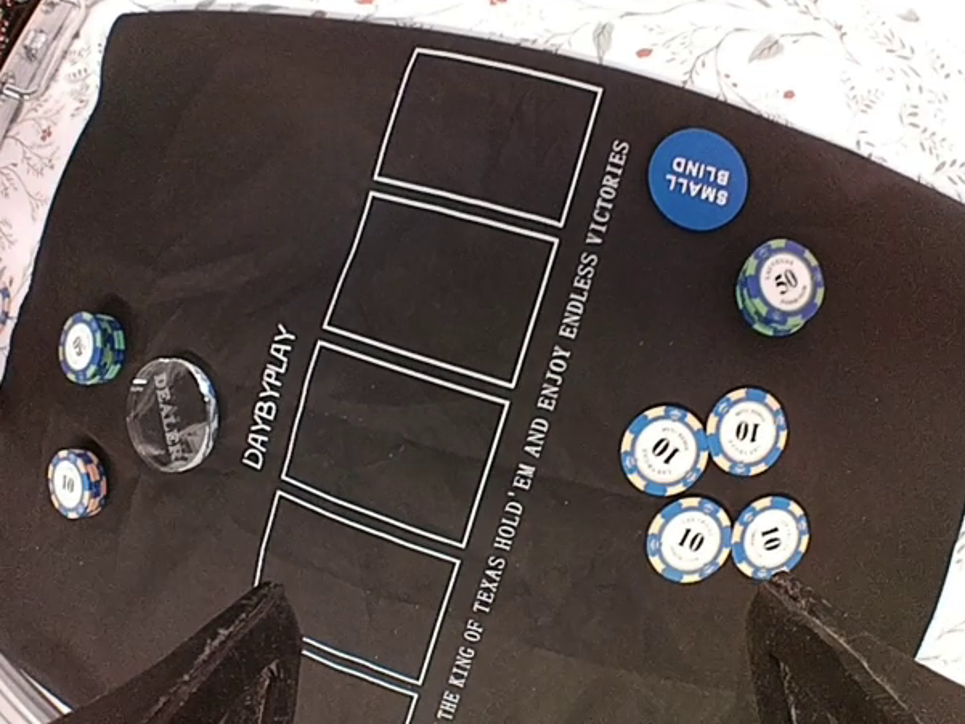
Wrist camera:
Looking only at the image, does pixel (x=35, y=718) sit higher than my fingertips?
no
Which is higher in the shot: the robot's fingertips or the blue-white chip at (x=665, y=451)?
the blue-white chip at (x=665, y=451)
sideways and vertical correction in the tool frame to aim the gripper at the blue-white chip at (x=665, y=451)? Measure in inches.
2.6 to the right, then 2.3 down
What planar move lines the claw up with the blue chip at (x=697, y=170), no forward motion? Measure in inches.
3.3 to the right, then 2.2 up
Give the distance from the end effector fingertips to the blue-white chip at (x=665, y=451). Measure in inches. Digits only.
6.1
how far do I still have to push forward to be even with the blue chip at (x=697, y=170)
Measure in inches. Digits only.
7.4
